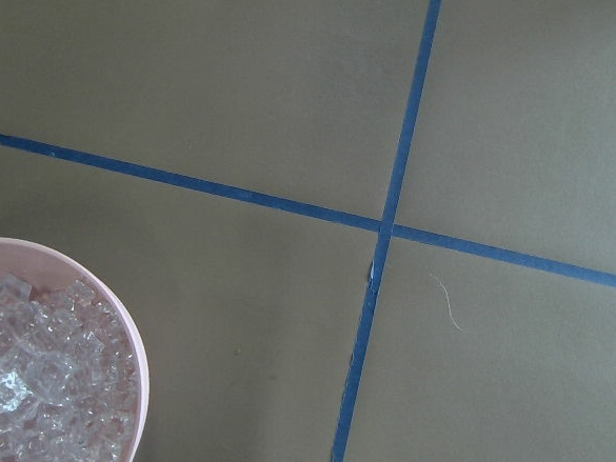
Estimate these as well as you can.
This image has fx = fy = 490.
Query: Okay, the surface at 38,459 versus the surface at 562,216: which one's closer to the camera?
Result: The surface at 38,459.
Query: How far is the surface at 177,292 from me, looking through this camera, in m?
Result: 0.394 meters.
Query: What's the z-distance of the surface at 398,269 from the camera, in m?
Result: 0.400 meters.
